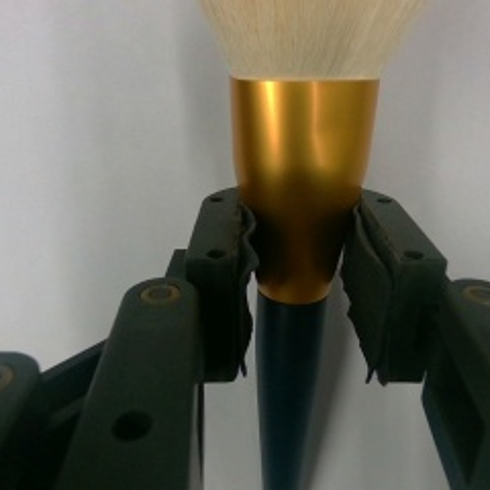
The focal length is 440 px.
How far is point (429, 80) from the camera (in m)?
0.12
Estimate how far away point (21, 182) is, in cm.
14.4
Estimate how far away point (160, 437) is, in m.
0.05
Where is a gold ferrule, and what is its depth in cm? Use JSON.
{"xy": [301, 121], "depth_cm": 7.8}
